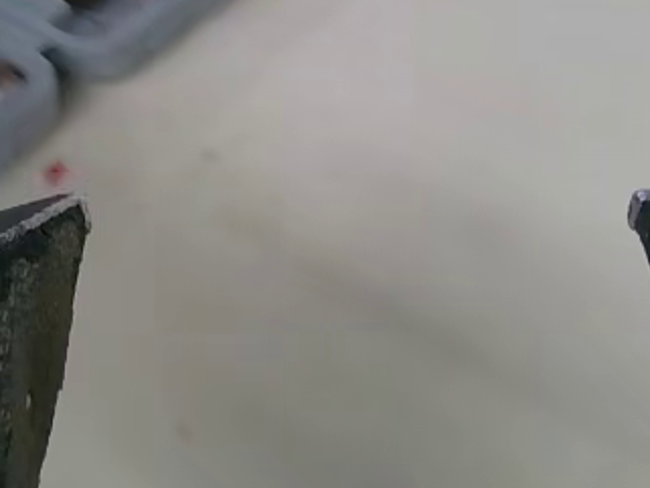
The distance from the camera to the surface at (84, 77) is 27.1 cm.
Measured from the camera, the surface at (25, 187) is 24.3 cm away.
From where the picture was taken, the surface at (33, 389) is about 8.1 cm away.
In this image, the depth of the surface at (86, 15) is roughly 28.0 cm.
Measured in 3D, the distance from the surface at (57, 339) to the surface at (33, 389) is 1.1 cm.
A string stretched from the surface at (25, 187) to the surface at (84, 171) would measure 1.9 cm.
Comparing the surface at (57, 339) with the surface at (84, 171), the object at greater depth is the surface at (84, 171).
The depth at the surface at (49, 29) is 26.2 cm.
